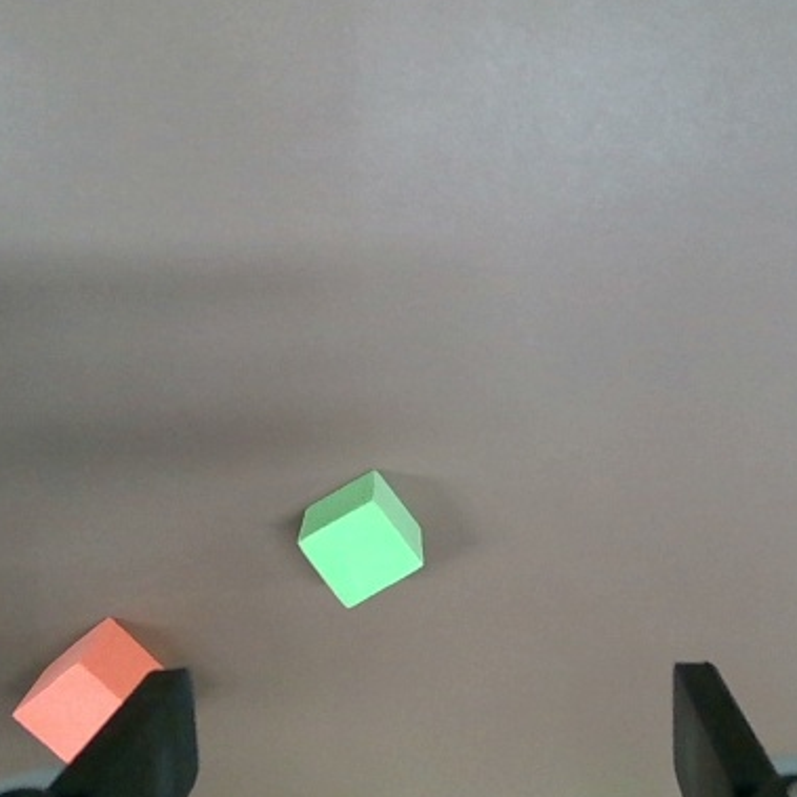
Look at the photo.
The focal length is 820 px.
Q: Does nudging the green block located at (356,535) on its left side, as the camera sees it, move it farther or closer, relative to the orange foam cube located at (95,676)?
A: farther
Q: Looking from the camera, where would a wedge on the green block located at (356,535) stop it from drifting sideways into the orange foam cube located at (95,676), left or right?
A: left
